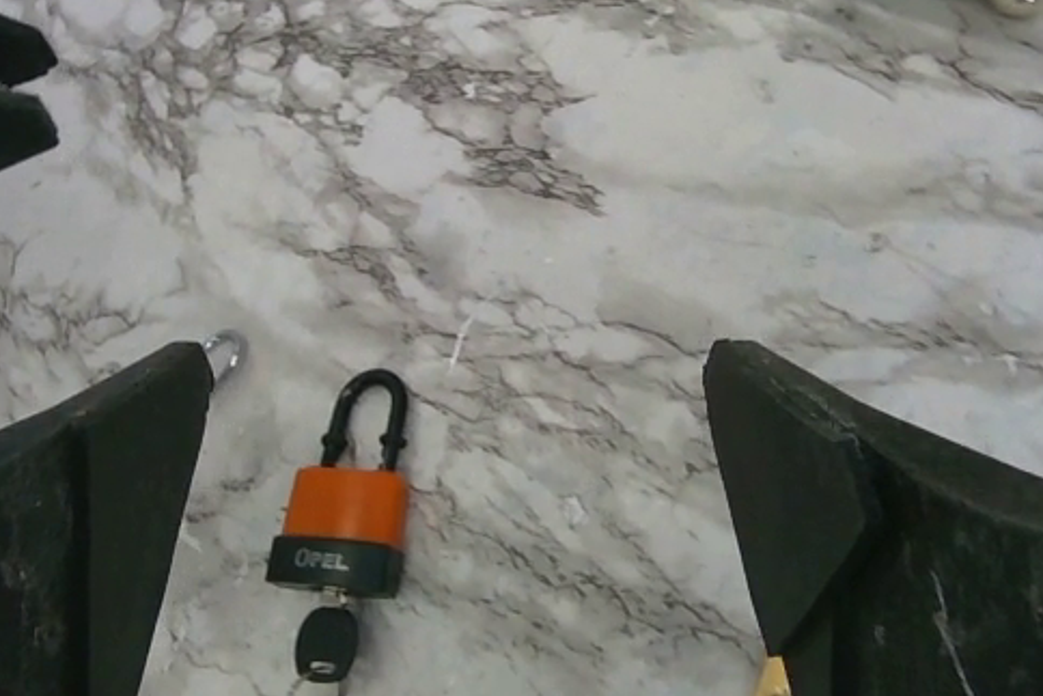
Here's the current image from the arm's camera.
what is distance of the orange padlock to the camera approximately 29.0cm
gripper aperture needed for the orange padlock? approximately 4.1cm
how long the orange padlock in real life approximately 8.3cm
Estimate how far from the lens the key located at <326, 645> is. approximately 28.4cm
